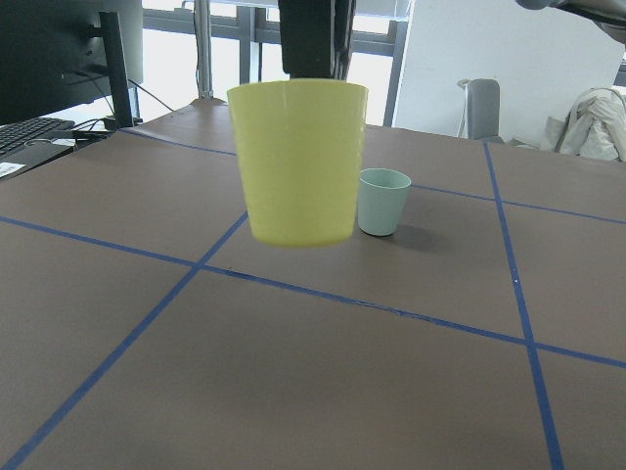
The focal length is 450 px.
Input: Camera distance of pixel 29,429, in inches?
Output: 13.9 in.
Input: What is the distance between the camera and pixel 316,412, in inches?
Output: 15.4 in.
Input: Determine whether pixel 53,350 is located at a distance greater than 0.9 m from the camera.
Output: No.
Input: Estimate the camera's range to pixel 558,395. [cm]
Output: 43.4 cm.
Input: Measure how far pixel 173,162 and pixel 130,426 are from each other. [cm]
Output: 58.6 cm.
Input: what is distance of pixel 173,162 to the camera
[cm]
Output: 85.7 cm.
